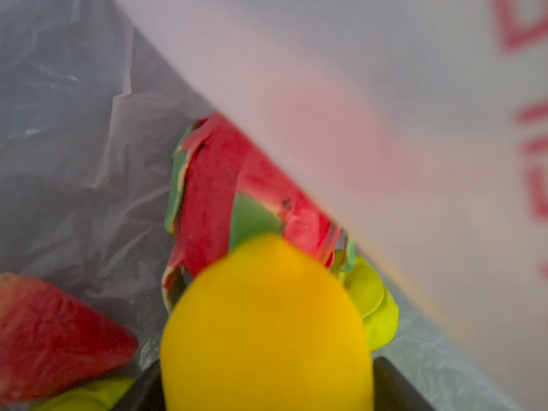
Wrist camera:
**If the photo were rotated 90 degrees clockwise, which would be further left: the dragon fruit seen at (220, 185) or the lemon seen at (263, 305)?
a: the dragon fruit
b: the lemon**
b

**If the gripper traveled in a straight line from the camera to each object, which trip would be shorter, the lemon seen at (263, 305) or the dragon fruit seen at (220, 185)?
a: the lemon
b: the dragon fruit**
a

**If the dragon fruit seen at (220, 185) is ranked as less distant from the camera than the lemon seen at (263, 305), is that ranking correct or wrong?
a: correct
b: wrong**
b

